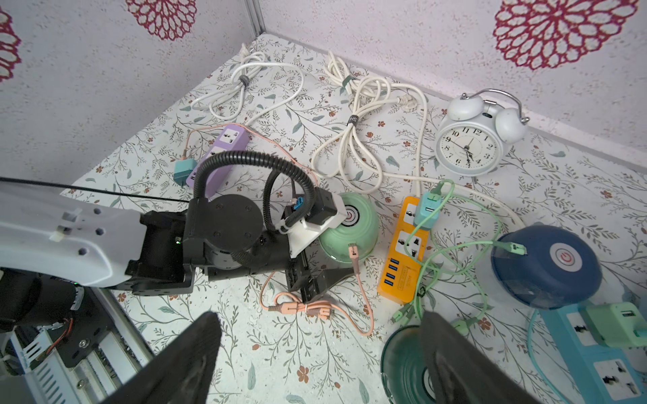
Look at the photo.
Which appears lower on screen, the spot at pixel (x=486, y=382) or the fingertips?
The spot at pixel (x=486, y=382)

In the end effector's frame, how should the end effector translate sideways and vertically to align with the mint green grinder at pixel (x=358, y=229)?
4.5 cm right, 7.3 cm down

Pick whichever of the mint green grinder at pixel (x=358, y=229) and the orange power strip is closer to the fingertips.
The mint green grinder

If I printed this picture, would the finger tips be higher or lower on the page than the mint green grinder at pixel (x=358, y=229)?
Lower

